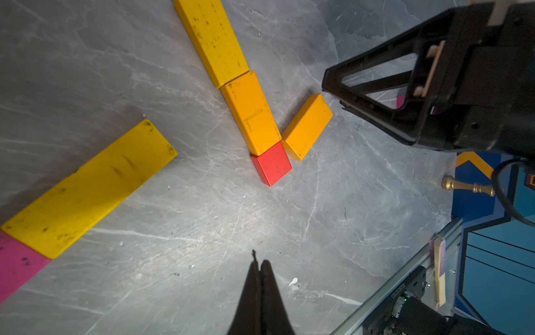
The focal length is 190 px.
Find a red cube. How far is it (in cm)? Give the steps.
Position in the image: (272, 163)
Endpoints: (257, 171), (287, 158)
Apparent size = √((287 − 257)² + (171 − 158)²) = 33 px
True size ≈ 3.2 cm
Depth = focal length × true size / apparent size = 190 × 3.2 / 33 = 18.4 cm
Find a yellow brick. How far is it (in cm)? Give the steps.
Position in the image: (303, 130)
Endpoints: (288, 152), (324, 100)
Apparent size = √((324 − 288)² + (152 − 100)²) = 63 px
True size ≈ 6.5 cm
Depth = focal length × true size / apparent size = 190 × 6.5 / 63 = 19.6 cm
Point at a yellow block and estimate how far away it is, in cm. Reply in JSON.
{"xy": [64, 213], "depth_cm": 10.9}
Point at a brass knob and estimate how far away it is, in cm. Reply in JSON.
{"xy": [450, 183], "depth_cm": 39.4}
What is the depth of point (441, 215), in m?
0.424
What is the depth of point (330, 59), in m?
0.209
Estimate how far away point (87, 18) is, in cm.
11.4
